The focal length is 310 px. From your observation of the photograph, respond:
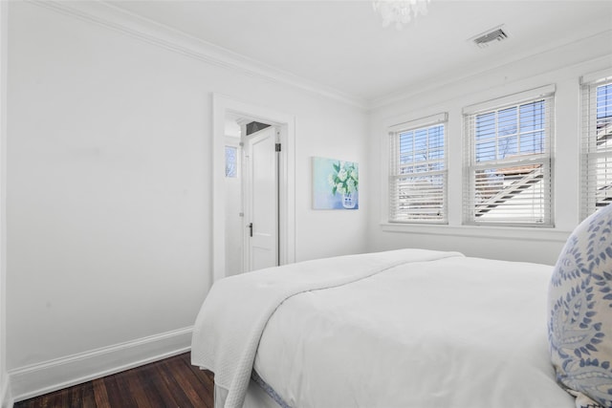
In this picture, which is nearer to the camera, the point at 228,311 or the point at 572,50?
the point at 228,311

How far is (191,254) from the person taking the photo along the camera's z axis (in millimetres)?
2684

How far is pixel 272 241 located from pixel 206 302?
192 centimetres

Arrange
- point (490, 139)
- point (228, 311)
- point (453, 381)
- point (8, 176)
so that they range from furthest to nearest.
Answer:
point (490, 139) → point (8, 176) → point (228, 311) → point (453, 381)

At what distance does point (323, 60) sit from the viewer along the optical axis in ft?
9.97

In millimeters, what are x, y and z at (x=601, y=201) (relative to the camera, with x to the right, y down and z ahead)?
(2412, -23, 2535)

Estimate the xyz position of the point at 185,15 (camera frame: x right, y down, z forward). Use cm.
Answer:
(-91, -142, 234)

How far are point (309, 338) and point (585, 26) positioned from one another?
10.6 ft

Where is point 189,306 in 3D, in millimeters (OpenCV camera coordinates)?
(-1001, 881, 2670)

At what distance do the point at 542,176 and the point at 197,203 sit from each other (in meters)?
3.14

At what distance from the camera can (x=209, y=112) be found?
279 centimetres

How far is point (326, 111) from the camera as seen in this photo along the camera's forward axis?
3775mm

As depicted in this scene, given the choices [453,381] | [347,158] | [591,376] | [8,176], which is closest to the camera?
[591,376]

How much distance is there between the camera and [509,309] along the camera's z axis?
1.14m

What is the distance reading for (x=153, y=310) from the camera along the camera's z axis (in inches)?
97.1

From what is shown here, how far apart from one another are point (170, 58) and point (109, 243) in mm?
1560

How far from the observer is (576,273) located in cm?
67

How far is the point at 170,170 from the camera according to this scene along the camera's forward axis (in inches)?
101

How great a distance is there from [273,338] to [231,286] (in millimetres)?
485

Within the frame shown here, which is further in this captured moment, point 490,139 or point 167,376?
point 490,139

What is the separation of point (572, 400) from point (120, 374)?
260 cm

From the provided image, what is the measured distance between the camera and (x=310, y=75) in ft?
11.1

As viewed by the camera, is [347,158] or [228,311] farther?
[347,158]
